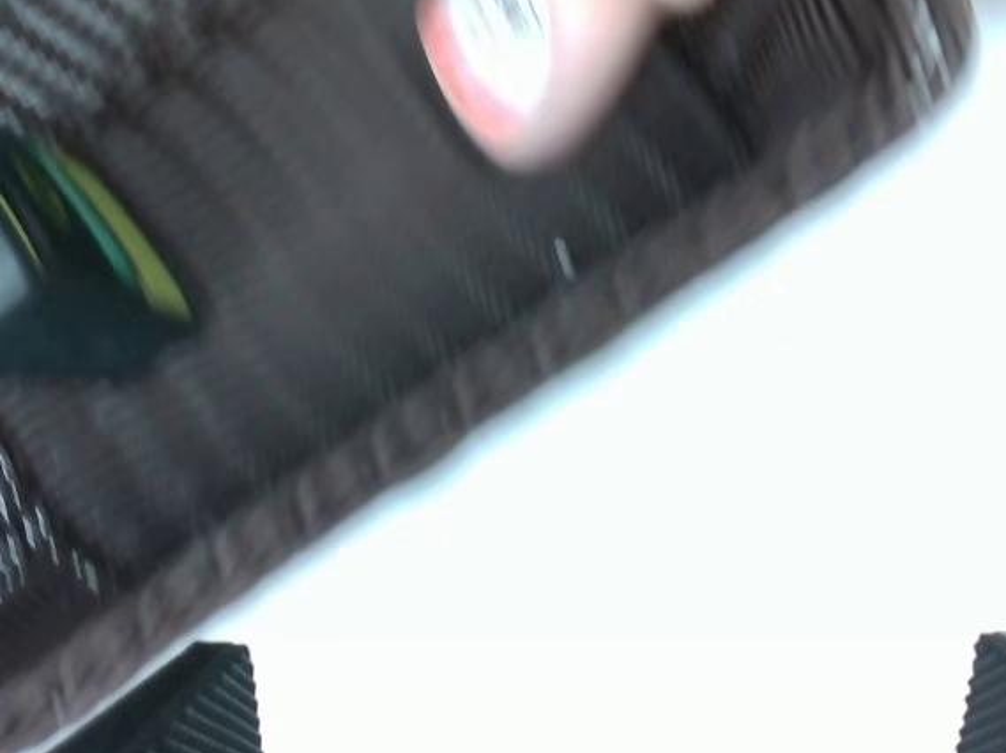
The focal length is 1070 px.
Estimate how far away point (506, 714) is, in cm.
30.8
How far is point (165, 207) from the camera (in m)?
0.314
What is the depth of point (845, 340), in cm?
30.3
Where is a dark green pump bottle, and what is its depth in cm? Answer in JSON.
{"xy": [96, 301], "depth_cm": 24.9}
